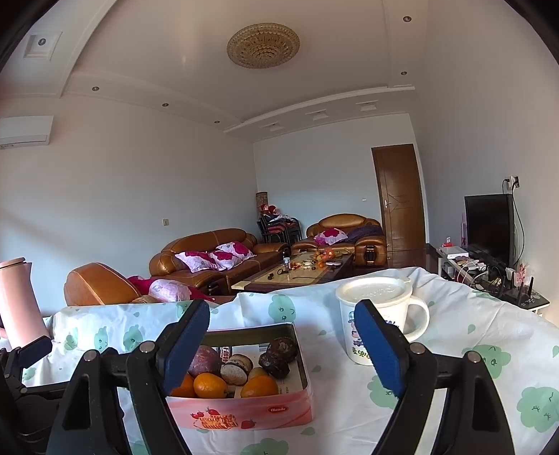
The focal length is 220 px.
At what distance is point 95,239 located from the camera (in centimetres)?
179.2

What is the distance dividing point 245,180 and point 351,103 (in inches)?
104.63

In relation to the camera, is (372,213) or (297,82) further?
(372,213)

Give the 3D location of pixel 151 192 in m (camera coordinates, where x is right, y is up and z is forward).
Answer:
(-1.716, 0.491, 2.573)

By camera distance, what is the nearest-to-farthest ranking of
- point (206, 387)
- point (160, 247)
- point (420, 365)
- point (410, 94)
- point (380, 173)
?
1. point (420, 365)
2. point (206, 387)
3. point (160, 247)
4. point (410, 94)
5. point (380, 173)

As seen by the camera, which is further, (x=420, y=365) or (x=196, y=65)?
(x=196, y=65)

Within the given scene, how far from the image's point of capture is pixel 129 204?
225.9 cm

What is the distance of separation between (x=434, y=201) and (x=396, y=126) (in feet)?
5.660

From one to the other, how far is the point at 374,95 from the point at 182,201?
11.760 ft

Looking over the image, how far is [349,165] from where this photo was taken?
4167mm

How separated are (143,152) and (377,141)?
4134 mm

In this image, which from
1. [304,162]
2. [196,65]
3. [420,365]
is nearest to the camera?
[420,365]

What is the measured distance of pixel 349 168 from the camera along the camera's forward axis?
4.170m

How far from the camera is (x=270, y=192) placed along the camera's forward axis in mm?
4856

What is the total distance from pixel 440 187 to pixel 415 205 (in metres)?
1.043

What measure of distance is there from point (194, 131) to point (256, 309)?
3.795 m

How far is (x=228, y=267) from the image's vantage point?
103.24 inches

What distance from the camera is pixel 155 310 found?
344 mm

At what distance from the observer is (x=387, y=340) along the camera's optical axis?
75 millimetres

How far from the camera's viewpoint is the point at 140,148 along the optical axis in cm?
242.7

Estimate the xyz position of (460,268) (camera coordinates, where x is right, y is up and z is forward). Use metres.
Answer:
(1.403, -0.284, 1.252)

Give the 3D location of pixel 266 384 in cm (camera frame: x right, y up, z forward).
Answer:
(-1.4, -15.9, 18.3)

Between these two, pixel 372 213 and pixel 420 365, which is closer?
pixel 420 365
